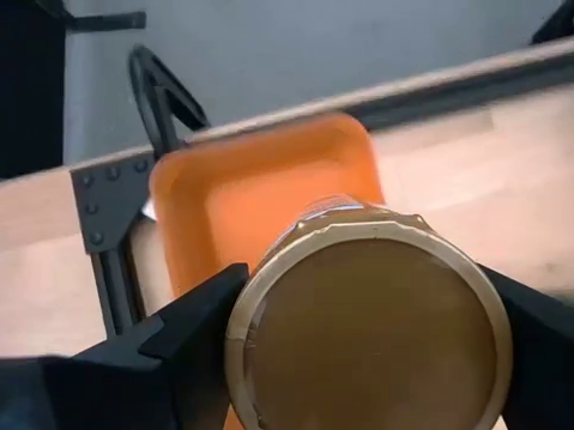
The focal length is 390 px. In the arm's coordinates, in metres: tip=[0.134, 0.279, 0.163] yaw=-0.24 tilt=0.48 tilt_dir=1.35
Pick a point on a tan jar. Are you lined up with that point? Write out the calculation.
Tan jar: at (368, 335)
Where the gripper would land: (352, 287)
Offset right in the image ≈ 0.001 m
Offset up in the image ≈ -0.008 m
Image right, in the arm's axes = (cos(yaw), sin(yaw)) = (cos(-0.24), sin(-0.24)) = (0.971, -0.238)
Image up, in the arm's axes = (-sin(yaw), cos(yaw)) = (0.238, 0.971)
Move = offset right × image right + offset up × image up = 0.001 × (0.971, -0.238) + (-0.008) × (0.238, 0.971) = (-0.001, -0.008) m
Target = tip + move = (0.134, 0.279) + (-0.001, -0.008) = (0.133, 0.271) m
Length of the move = √((-0.001)² + (-0.008)²) = 0.008 m
Lined up (within 0.02 m)? 0.008 < 0.02, so yes
